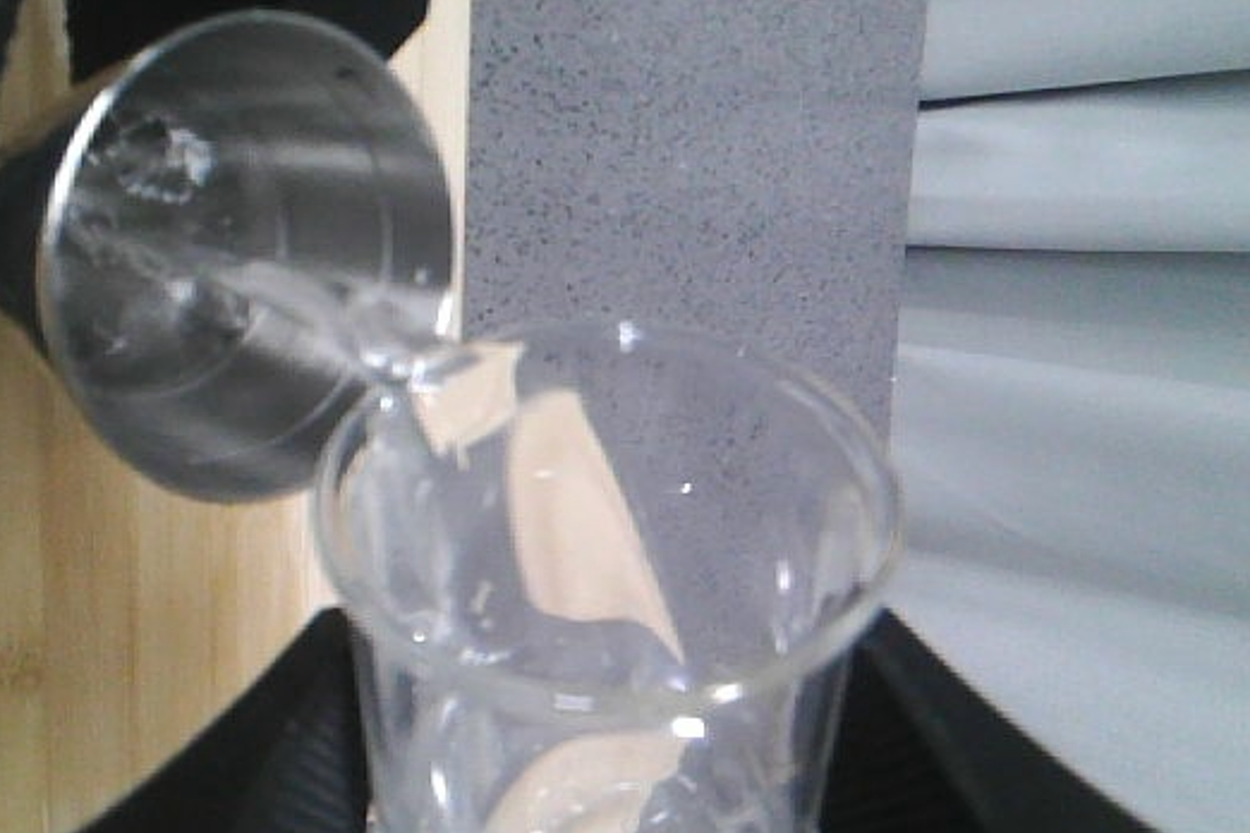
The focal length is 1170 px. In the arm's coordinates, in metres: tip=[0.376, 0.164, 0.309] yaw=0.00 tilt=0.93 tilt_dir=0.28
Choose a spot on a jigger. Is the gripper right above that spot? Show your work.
Jigger: pixel (178, 235)
Going straight down, the gripper lands at: (616, 690)
Gap right in the picture ≈ -0.013 m
Gap up in the picture ≈ 0.046 m
Picture right, in the arm's axes = (cos(yaw), sin(yaw)) = (cos(0.00), sin(0.00)) = (1.000, 0.000)
Picture up, in the arm's axes = (-sin(yaw), cos(yaw)) = (0.000, 1.000)
Move = gap right × picture right + gap up × picture up = -0.013 × (1.000, 0.000) + 0.046 × (0.000, 1.000) = (-0.013, 0.046) m
Goal = tip + move = (0.376, 0.164) + (-0.013, 0.046) = (0.363, 0.210) m
Distance to move = √((-0.013)² + 0.046²) = 0.048 m
Lined up (within 0.02 m)? 0.048 ≥ 0.02, so no
